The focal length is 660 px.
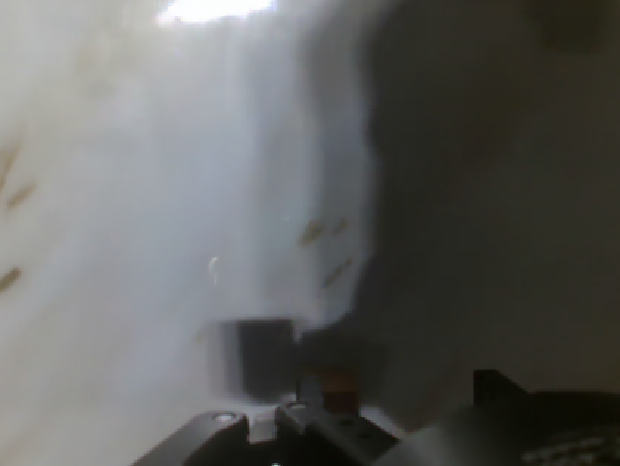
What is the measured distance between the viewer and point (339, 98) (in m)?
0.218

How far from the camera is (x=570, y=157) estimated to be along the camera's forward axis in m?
0.225

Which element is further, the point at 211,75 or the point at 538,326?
the point at 538,326

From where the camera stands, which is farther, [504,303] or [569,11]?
[504,303]

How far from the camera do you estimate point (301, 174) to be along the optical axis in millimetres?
223

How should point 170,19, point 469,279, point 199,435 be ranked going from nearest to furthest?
point 199,435 < point 170,19 < point 469,279

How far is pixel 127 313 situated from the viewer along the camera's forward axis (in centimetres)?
23.2

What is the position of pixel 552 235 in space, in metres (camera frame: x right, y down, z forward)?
(0.082, 0.001, 0.231)

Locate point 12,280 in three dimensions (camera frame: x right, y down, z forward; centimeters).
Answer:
(-10.4, 1.7, 22.9)

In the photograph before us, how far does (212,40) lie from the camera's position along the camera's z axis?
0.213m

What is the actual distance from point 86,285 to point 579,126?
0.175 m

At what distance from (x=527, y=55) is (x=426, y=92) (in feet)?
0.111

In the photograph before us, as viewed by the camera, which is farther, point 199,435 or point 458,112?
point 458,112

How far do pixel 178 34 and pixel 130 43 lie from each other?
0.016 m

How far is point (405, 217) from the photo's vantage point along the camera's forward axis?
0.746 feet

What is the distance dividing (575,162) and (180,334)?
0.480 feet

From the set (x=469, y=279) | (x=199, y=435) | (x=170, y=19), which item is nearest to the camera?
(x=199, y=435)

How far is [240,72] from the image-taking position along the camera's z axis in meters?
0.216

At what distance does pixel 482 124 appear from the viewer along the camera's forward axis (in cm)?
22.2

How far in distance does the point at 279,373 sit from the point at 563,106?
0.433 ft

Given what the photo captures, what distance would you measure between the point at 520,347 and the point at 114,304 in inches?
5.68

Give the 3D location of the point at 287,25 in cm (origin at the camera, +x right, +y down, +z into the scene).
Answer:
(-0.7, -6.6, 21.3)

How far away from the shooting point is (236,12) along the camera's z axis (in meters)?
0.212
